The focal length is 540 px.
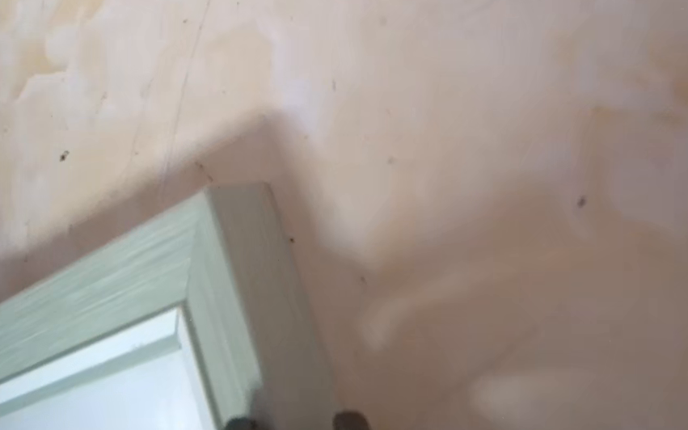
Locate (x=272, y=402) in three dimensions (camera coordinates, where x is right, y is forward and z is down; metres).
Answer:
(-0.013, 0.096, 0.030)

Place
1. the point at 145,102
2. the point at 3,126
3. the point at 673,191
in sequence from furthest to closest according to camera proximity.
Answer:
the point at 3,126 > the point at 145,102 > the point at 673,191

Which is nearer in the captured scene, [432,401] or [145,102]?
[432,401]

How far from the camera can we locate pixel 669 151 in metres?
0.085

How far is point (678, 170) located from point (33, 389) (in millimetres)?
142

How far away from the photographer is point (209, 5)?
118mm

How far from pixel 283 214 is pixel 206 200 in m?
0.018

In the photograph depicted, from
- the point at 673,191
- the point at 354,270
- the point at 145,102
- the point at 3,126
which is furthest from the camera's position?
the point at 3,126

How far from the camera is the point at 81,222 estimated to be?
0.139 metres

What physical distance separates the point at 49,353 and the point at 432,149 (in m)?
0.100

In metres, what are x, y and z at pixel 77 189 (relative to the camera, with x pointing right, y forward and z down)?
(-0.072, 0.139, -0.007)

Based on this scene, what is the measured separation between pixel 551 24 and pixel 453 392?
60 mm

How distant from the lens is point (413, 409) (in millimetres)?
104

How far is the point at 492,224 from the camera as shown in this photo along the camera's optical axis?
0.096 meters

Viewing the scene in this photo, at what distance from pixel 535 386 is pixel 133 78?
106mm

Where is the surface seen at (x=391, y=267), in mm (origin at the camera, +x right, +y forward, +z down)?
(8, 104, 9)

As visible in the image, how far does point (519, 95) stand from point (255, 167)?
53 mm

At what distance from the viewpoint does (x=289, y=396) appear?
3.90 inches

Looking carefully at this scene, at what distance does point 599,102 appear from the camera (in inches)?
3.46

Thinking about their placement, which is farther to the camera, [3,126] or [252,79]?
[3,126]

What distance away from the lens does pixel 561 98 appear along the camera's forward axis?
0.295 ft

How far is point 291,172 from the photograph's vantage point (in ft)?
0.364
